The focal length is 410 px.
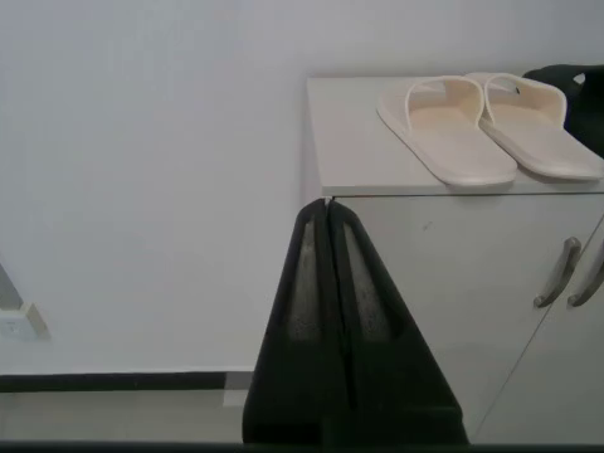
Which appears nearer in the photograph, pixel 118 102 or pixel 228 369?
pixel 118 102

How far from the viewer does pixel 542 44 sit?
0.576m

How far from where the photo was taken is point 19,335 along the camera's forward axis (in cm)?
79.3

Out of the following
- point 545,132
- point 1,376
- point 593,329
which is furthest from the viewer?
point 1,376

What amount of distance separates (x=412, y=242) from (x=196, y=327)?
1.972 ft

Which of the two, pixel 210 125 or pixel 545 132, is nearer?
pixel 545 132

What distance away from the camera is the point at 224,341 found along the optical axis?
2.875 feet

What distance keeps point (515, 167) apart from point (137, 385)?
3.009 feet

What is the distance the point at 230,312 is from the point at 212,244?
179 mm

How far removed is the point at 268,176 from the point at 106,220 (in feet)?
0.928

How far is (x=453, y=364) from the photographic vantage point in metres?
0.506

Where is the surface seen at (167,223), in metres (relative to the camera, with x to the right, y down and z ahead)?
(-0.226, -0.005, 0.681)

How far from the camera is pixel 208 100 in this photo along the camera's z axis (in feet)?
1.876

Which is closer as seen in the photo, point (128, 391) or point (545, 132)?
point (545, 132)

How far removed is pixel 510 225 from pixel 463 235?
0.142ft

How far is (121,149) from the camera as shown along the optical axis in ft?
1.967

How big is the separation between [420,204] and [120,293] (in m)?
0.631

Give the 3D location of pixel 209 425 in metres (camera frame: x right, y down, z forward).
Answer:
(-0.209, 0.449, 0.904)

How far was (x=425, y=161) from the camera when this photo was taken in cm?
34.0

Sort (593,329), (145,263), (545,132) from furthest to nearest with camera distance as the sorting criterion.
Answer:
(145,263) → (593,329) → (545,132)

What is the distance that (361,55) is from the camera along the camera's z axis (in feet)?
1.838

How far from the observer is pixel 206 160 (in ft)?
2.041

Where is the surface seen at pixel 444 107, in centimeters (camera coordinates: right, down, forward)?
(13.9, -11.6, 40.2)
